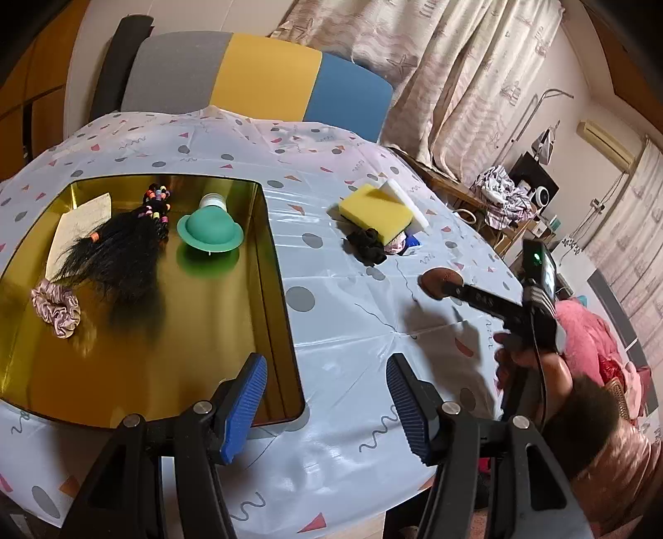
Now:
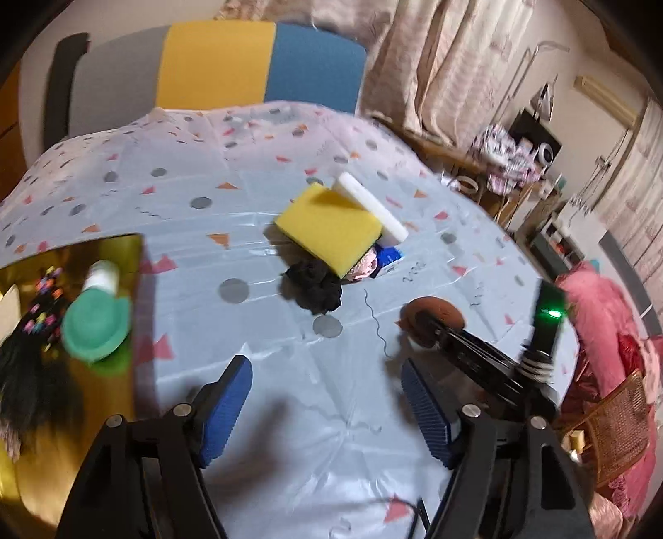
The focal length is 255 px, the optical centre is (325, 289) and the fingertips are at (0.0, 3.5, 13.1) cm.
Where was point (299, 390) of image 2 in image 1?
[362, 303]
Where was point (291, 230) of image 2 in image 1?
[351, 209]
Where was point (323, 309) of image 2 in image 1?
[372, 263]
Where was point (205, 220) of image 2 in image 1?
[282, 195]
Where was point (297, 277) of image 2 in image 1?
[357, 239]
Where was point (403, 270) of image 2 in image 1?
[420, 256]
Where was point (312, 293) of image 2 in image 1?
[366, 250]
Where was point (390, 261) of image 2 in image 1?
[413, 245]
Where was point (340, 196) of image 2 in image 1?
[386, 194]
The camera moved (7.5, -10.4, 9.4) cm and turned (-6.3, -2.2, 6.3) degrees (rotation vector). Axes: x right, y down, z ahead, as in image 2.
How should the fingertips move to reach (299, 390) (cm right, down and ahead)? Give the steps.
Match in image 1: (362, 303)
Lens distortion: small
Without the rotation = (362, 303) rotated by (6.3, 2.2, -6.3) degrees = (372, 270)
Parallax in y = 270 - 390 = -120 px
Pixels from centre = 270 - 289 = -19 px
Depth = (focal length × move down - pixels from centre × move ahead) / parallax = (255 × (-10.4) - (-19) × 9.4) / (-120) = (-2652 - (-178.6)) / (-120) = -2473.4 / (-120) = 20.6 cm
Right of the camera ≈ -2.3 cm
Down from the camera ≈ 8.6 cm
Offset = (right, down, depth) - fingertips = (-2.3, 8.6, 20.6) - (0.0, 3.5, 13.1) = (-2.3, 5.1, 7.5) cm
Would the fingertips close on that exact spot? no
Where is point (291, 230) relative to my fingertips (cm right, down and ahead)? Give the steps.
Match in image 1: (351, 209)
Lens distortion: small
Without the rotation = (351, 209) rotated by (6.3, 2.2, -6.3) degrees = (351, 174)
Parallax in x = 351 - 291 = 60 px
Pixels from centre = 351 - 325 = 26 px
Depth = (focal length × move right - pixels from centre × move ahead) / parallax = (255 × 7.5 - 26 × 9.4) / 60 = (1912.5 - 244.4) / 60 = 1668.1 / 60 = 27.8 cm
Right of the camera ≈ -3.8 cm
Down from the camera ≈ -6.6 cm
Offset = (right, down, depth) - fingertips = (-3.8, -6.6, 27.8) - (0.0, 3.5, 13.1) = (-3.8, -10.1, 14.7) cm
Would the fingertips close on that exact spot? no
